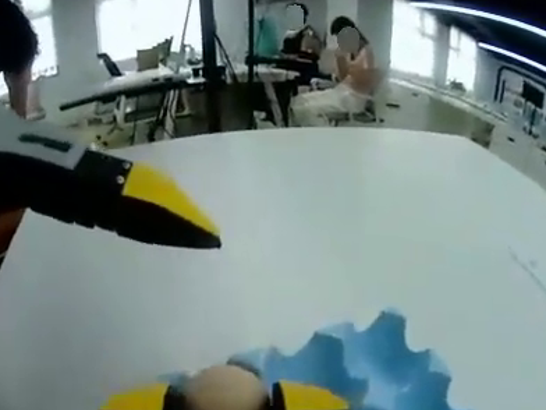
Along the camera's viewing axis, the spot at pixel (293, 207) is 12.6 in out.
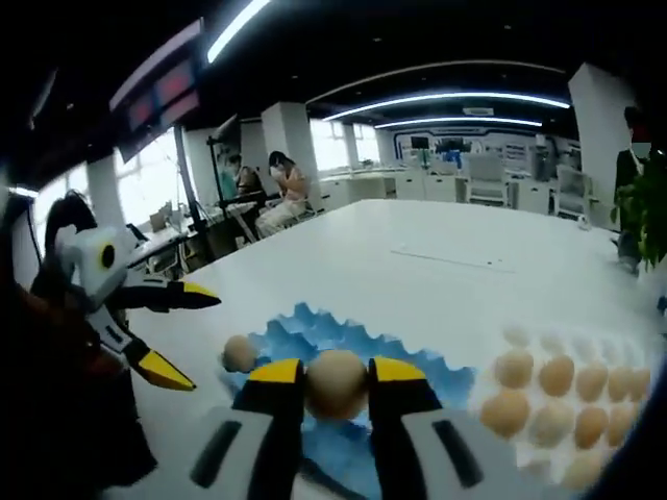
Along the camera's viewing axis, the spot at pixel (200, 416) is 6.2 in out.
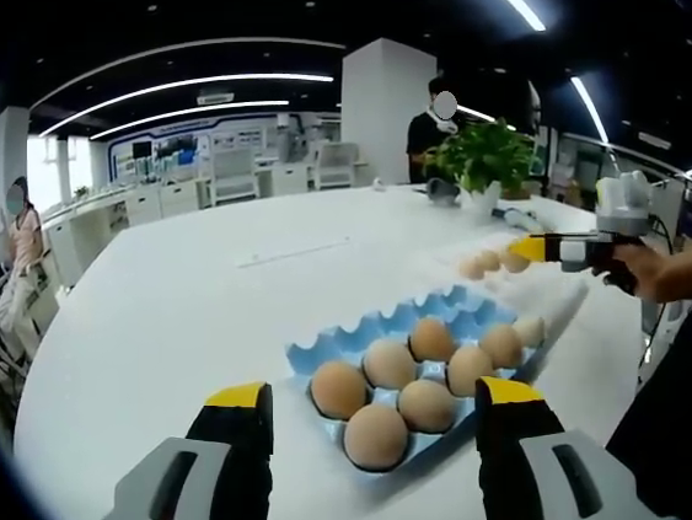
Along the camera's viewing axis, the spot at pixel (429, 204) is 35.3 in out.
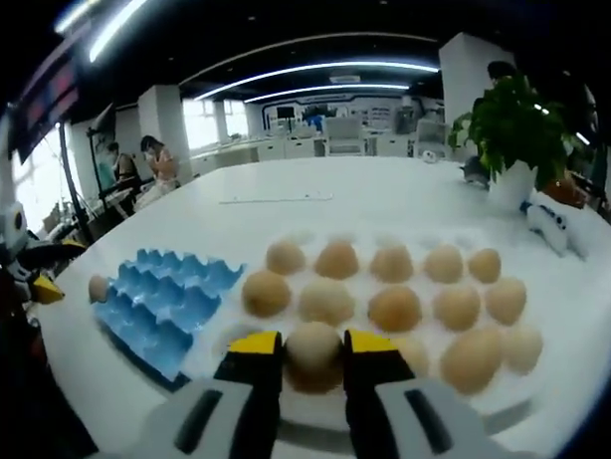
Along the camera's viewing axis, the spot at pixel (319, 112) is 192.3 in out.
